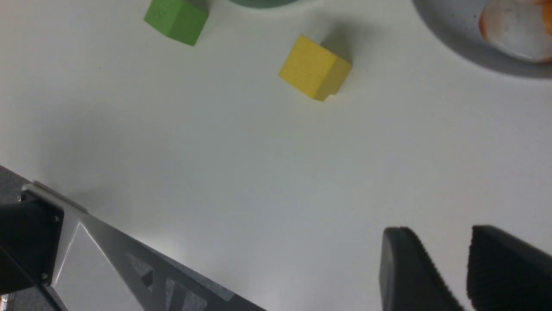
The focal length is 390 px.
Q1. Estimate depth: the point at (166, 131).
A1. Roughly 39.3 cm from the viewpoint.

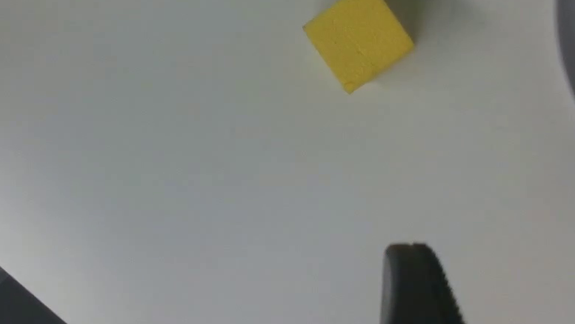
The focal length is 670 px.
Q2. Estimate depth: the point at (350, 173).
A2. Roughly 32.0 cm from the viewpoint.

